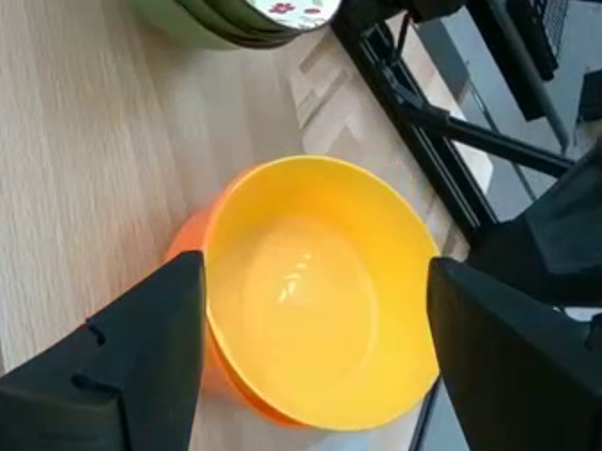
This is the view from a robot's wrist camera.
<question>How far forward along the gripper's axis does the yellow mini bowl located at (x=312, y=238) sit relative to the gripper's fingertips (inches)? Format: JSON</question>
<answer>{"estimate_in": 6.8}</answer>
